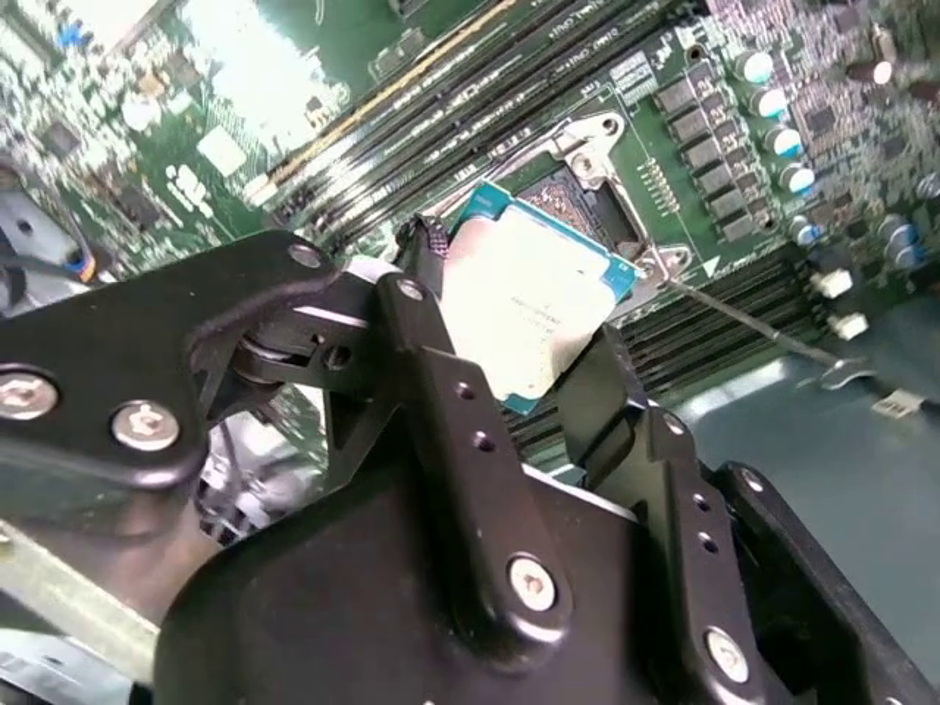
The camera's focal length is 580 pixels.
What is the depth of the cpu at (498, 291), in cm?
15.6
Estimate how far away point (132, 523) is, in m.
0.061
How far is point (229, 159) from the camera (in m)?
0.205
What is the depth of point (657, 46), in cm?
17.9
